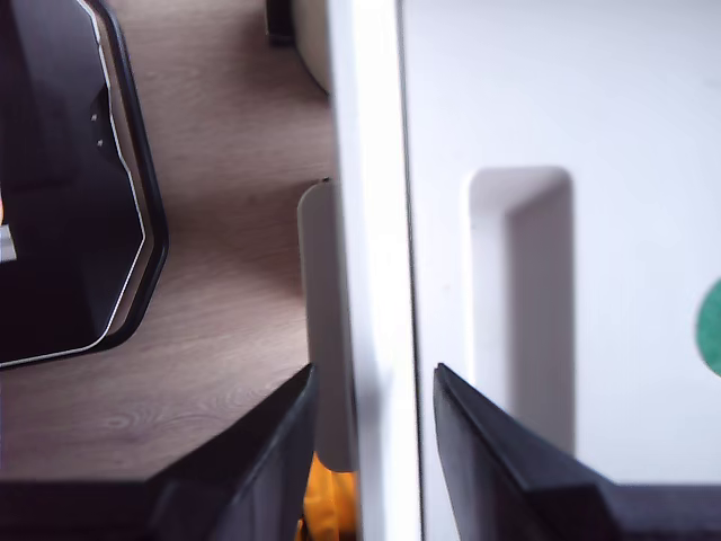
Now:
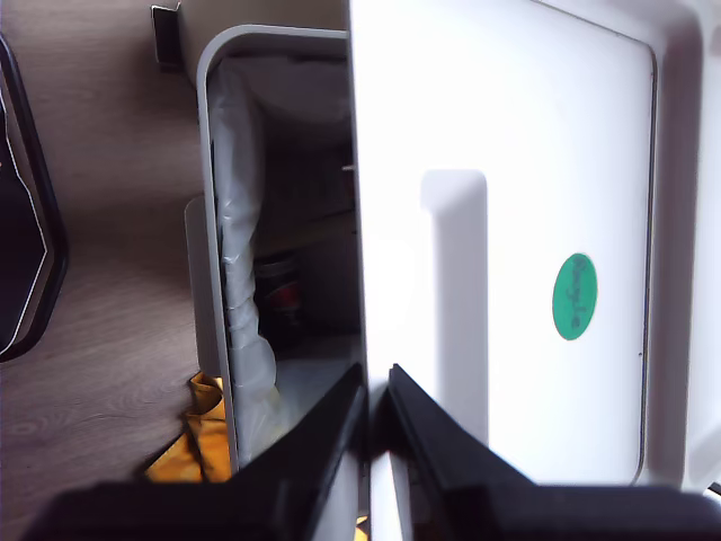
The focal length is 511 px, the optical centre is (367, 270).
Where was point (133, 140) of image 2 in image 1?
[238, 121]
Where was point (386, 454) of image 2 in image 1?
moved
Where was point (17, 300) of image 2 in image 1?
[113, 288]
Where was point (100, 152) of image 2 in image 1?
[205, 134]
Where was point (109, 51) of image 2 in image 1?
[218, 23]
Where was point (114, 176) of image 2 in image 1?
[217, 160]
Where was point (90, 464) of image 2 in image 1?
hidden
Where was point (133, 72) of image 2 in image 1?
[241, 47]
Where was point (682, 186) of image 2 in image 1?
out of view
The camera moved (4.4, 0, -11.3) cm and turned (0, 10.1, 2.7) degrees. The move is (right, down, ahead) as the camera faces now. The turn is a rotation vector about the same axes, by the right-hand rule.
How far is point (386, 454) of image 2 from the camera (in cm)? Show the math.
Match in image 1: it moved, so can't triangulate
Estimated depth ≈ 11.9 cm
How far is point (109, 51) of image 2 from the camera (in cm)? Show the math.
Match in image 1: (218, 23)
Lens distortion: small
With the camera's turn undone = (218, 23) rotated by (0, -10.1, -2.7) degrees = (101, 15)
Parallax in y = 15 - 51 = -36 px
Pixels from centre = 15 - 270 = -255 px
Depth = (focal length · move down - pixels from centre · move ahead) / parallax = (511 · 0 - (-255) · (-11.3)) / (-36) = (0 - 2881.5) / (-36) = -2881.5 / (-36) = 80.0 cm
